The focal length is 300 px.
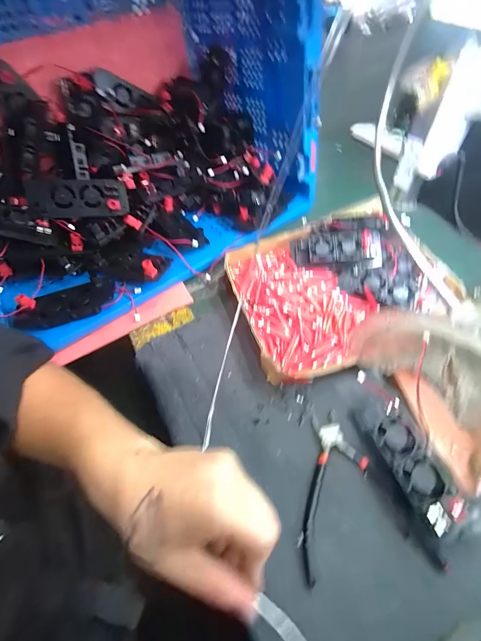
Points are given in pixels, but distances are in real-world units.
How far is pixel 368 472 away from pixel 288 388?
0.415ft

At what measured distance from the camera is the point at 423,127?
430 millimetres

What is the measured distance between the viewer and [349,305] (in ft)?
1.420

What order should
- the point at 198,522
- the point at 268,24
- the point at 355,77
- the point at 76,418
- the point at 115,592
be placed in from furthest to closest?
the point at 355,77
the point at 268,24
the point at 115,592
the point at 76,418
the point at 198,522

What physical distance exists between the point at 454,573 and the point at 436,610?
0.035 metres

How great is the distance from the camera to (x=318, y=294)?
0.441 metres

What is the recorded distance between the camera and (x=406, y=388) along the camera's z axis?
35.2cm

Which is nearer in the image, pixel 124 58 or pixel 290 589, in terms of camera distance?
pixel 290 589

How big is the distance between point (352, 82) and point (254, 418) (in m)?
1.656

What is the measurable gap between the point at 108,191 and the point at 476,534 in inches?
25.36

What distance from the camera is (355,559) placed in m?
0.307

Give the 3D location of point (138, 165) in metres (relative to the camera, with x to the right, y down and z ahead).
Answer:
(-0.169, -0.263, 0.483)

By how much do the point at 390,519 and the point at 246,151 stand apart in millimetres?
593

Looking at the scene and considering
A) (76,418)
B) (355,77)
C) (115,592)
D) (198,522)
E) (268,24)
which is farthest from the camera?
(355,77)

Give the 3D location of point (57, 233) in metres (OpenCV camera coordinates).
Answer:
(-0.296, -0.147, 0.492)

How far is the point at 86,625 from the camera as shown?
1.131 ft

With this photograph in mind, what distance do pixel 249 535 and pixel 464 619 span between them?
236 mm

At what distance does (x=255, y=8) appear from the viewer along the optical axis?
39.7 cm

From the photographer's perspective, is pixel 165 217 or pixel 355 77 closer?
pixel 165 217

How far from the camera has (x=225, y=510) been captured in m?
0.209

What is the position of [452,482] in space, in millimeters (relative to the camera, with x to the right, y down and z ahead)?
(212, 158, 299)

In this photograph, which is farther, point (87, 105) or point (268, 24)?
point (87, 105)

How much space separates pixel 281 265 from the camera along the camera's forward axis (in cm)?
47.7
